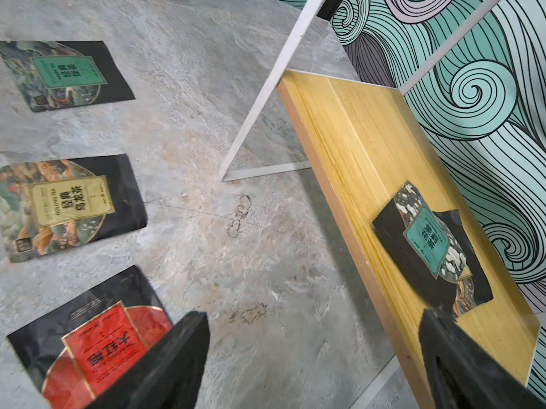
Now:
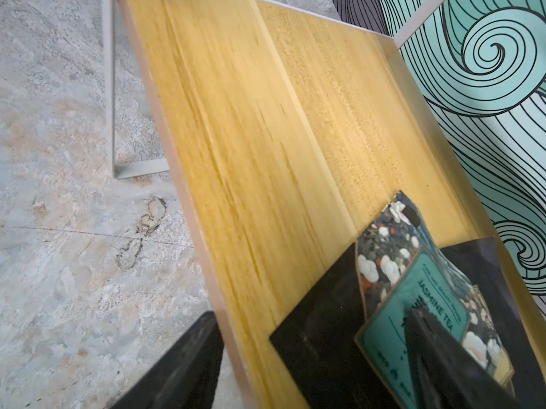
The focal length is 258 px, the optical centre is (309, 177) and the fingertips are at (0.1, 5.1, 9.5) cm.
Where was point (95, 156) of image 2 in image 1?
[209, 166]
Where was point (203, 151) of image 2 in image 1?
[325, 153]
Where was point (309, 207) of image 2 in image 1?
[367, 181]
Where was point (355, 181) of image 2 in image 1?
[386, 171]
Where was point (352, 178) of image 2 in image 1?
[384, 170]
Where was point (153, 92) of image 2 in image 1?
[304, 127]
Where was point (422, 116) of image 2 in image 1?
[422, 142]
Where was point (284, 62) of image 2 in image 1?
[346, 110]
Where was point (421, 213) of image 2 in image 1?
[419, 191]
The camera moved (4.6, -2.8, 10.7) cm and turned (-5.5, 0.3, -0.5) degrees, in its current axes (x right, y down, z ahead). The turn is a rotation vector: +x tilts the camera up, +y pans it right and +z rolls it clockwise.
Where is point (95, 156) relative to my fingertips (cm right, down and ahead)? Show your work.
Match in image 1: (209, 166)
Lens distortion: small
Without the rotation = (209, 166) rotated by (5.5, -0.3, 0.5) degrees = (207, 140)
Shift in x = 207 − 95 = 112 px
Pixels from centre = 207 − 309 = -102 px
Depth = (focal length × move right − pixels from centre × move ahead) / shift = (258 × 4.6 − (-102) × 10.7) / 112 = (1186.8 − (-1091.4)) / 112 = 2278.2 / 112 = 20.3 cm
Right of the camera ≈ -16.9 cm
Down from the camera ≈ -1.5 cm
Offset = (right, down, depth) − fingertips = (-16.9, -1.5, 20.3) − (0.1, 5.1, 9.5) = (-17.0, -6.6, 10.8) cm
Would the fingertips close on that exact spot? no
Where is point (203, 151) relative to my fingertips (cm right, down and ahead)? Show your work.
Match in image 1: (325, 153)
Lens distortion: small
Without the rotation = (325, 153) rotated by (5.5, -0.3, 0.5) degrees = (324, 128)
Shift in x = 324 − 203 = 121 px
Pixels from centre = 324 − 309 = 15 px
Depth = (focal length × move right − pixels from centre × move ahead) / shift = (258 × 4.6 − 15 × 10.7) / 121 = (1186.8 − 160.5) / 121 = 1026.3 / 121 = 8.5 cm
Right of the camera = (x − centre x) × depth / focal length = (203 − 309) × 8.5 / 258 = -3.5 cm
Down from the camera = (y − centre y) × depth / focal length = (151 − 177) × 8.5 / 258 = -0.9 cm
Offset = (right, down, depth) − fingertips = (-3.5, -0.9, 8.5) − (0.1, 5.1, 9.5) = (-3.6, -6.0, -1.0) cm
Would the fingertips close on that exact spot? no
